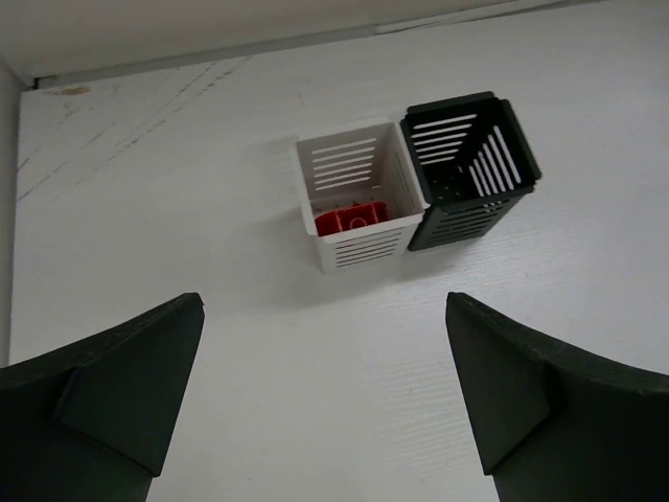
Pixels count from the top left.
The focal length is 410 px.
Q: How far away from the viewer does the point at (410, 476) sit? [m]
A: About 0.325 m.
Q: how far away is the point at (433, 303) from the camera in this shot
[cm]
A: Maybe 36.6 cm.
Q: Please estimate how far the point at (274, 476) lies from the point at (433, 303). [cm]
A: Estimated: 19.5 cm.
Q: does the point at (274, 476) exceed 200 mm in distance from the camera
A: yes
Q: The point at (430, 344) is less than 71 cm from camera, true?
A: yes
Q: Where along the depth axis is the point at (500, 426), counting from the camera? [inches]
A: 4.0 in from the camera.
